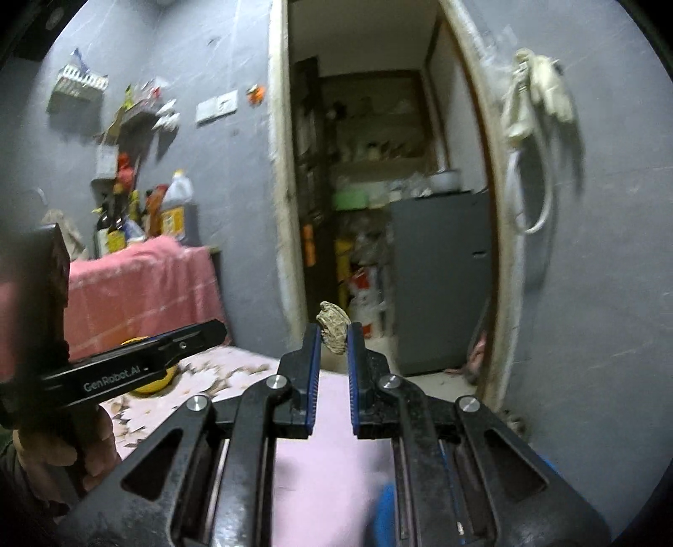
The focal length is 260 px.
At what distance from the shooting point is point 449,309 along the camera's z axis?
1082 millimetres

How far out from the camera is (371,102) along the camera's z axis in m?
1.811

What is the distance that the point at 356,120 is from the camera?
1865mm

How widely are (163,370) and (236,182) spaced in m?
0.776

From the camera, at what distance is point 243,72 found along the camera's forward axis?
27.42 inches

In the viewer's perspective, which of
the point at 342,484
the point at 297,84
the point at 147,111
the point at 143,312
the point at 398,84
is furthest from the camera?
the point at 398,84

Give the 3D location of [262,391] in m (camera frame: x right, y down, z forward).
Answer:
(-0.022, 0.039, 0.073)

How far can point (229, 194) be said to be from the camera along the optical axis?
0.772 m

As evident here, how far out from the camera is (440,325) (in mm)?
1101

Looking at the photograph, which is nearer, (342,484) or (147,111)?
(342,484)

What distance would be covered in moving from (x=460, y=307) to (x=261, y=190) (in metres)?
0.965

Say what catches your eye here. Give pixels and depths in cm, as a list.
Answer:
- small wrinkled shell-like scrap (333, 327): 12.1 cm

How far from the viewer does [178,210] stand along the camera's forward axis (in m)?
0.641

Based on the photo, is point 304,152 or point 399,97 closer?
point 304,152

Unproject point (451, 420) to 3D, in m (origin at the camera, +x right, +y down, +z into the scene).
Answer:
(0.037, 0.047, 0.063)

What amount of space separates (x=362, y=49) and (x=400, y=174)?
3.555ft

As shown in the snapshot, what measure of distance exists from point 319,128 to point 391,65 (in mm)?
971

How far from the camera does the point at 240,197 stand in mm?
769
